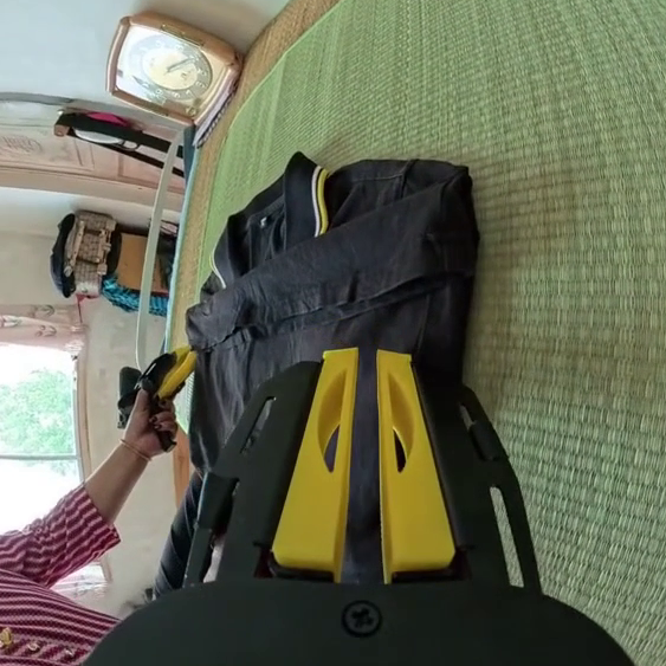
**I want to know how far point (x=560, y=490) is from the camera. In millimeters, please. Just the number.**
166

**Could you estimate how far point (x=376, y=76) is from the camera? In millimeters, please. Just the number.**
379

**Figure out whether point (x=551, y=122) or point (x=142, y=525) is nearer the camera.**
point (x=551, y=122)

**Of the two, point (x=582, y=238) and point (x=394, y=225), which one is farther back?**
point (x=394, y=225)

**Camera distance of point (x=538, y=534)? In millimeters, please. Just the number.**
168

